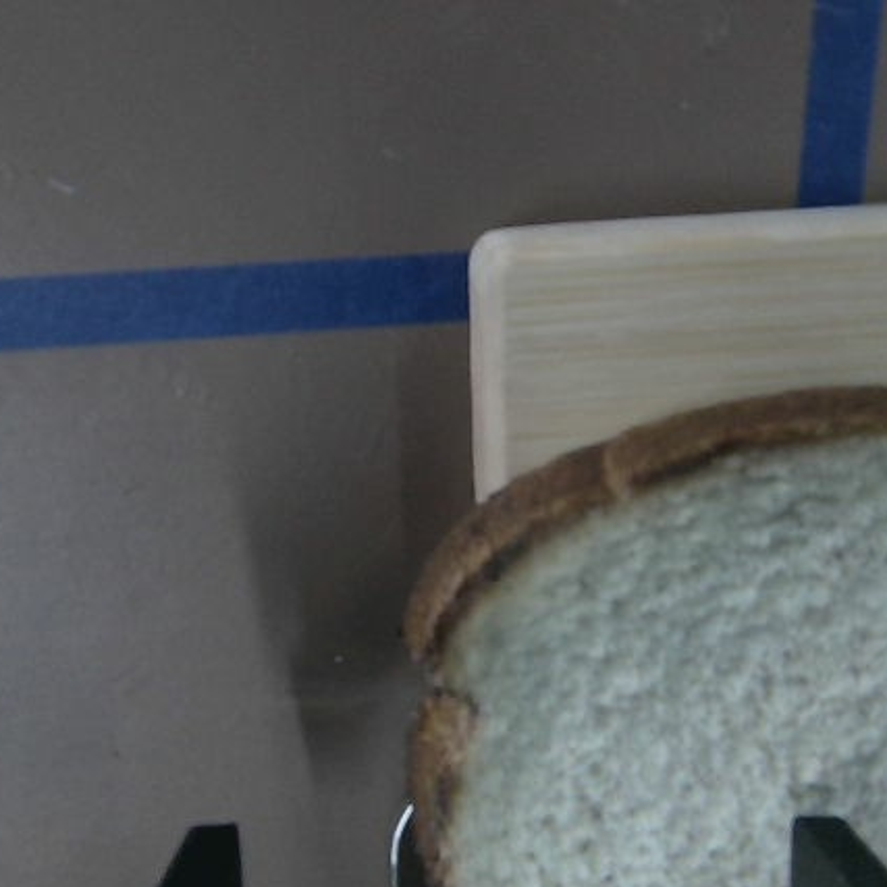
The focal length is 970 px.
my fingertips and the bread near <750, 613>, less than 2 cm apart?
No.
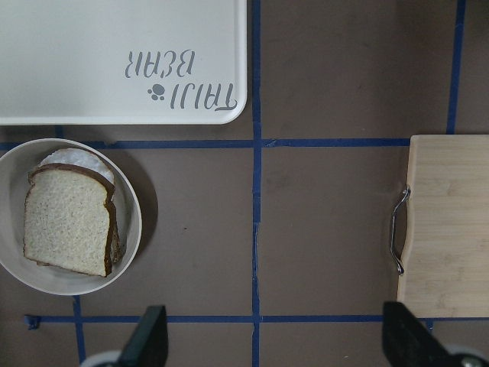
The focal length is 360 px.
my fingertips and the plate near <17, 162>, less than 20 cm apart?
No.
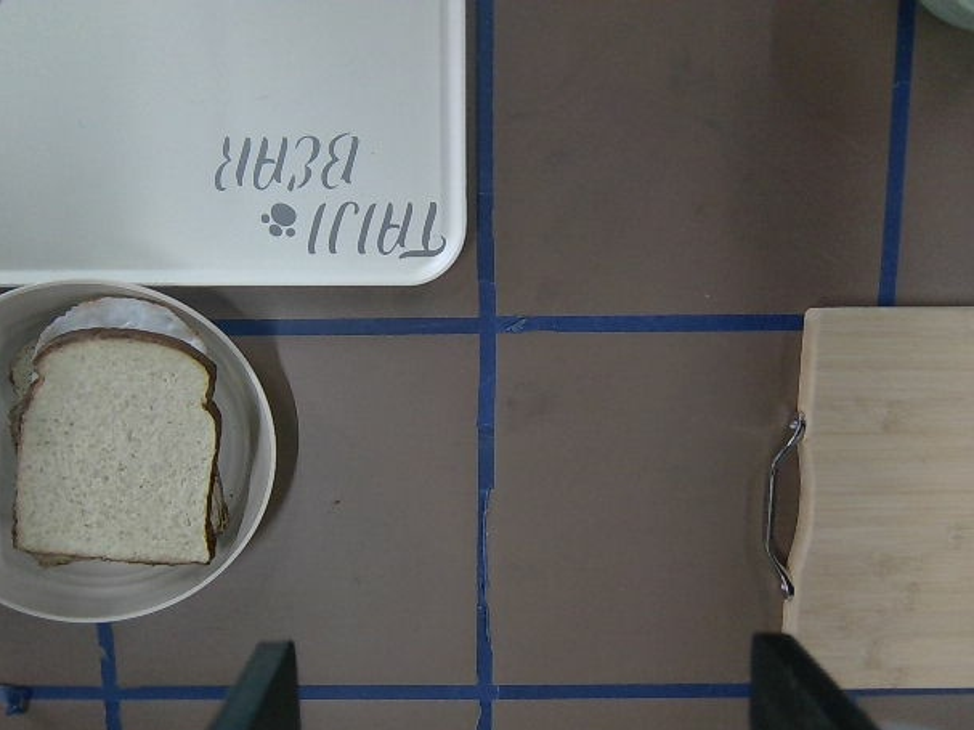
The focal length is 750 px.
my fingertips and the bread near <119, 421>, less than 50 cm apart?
Yes.
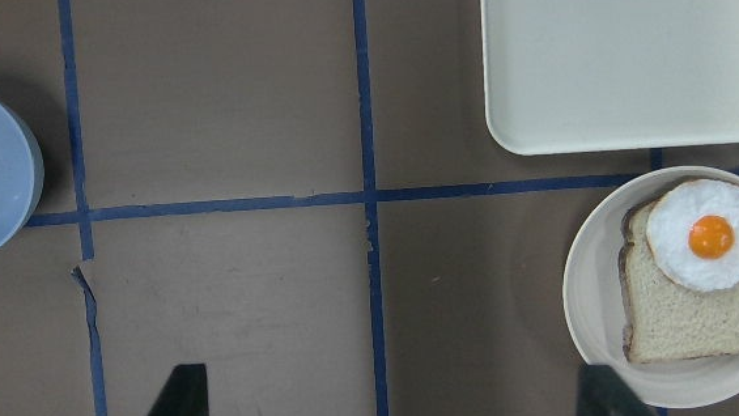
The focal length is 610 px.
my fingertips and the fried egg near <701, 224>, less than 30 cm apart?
No.
